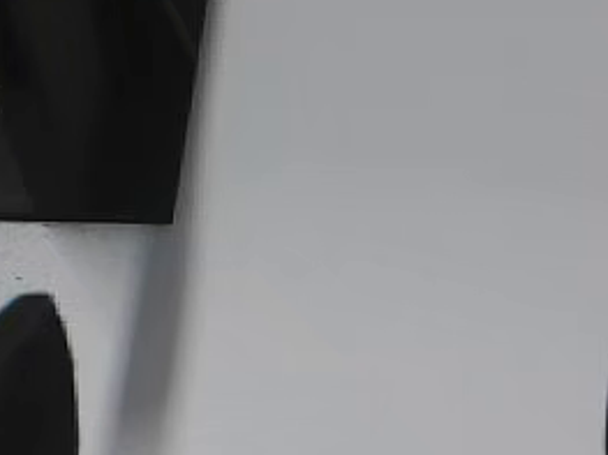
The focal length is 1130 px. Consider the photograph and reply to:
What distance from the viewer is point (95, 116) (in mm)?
413

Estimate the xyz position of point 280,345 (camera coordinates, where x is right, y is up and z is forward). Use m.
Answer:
(-0.008, -0.040, 0.388)

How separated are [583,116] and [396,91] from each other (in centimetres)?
7.4

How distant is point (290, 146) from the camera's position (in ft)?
1.425

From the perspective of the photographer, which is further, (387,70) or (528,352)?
(387,70)

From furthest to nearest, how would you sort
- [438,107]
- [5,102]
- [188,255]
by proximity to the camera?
1. [438,107]
2. [188,255]
3. [5,102]

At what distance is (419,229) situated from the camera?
0.411 metres

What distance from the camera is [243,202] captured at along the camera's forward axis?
1.382 ft

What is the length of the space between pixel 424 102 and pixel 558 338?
0.367 ft

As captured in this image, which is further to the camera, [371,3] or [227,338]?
[371,3]

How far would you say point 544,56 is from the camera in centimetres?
45.5

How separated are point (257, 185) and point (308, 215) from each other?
2.4 cm

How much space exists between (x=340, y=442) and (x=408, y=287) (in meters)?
0.061

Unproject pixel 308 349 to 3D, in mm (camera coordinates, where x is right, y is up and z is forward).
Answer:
(2, -41, 387)

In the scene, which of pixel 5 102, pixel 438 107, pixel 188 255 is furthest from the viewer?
pixel 438 107

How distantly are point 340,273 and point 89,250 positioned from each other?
0.297ft

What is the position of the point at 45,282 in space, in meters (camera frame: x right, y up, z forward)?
(-0.090, -0.019, 0.405)

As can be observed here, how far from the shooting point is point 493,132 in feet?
1.425

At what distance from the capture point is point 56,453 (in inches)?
4.48

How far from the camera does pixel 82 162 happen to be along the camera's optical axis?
40.5cm

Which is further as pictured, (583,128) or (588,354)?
(583,128)

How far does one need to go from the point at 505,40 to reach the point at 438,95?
4.2 cm

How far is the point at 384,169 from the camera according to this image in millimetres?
427
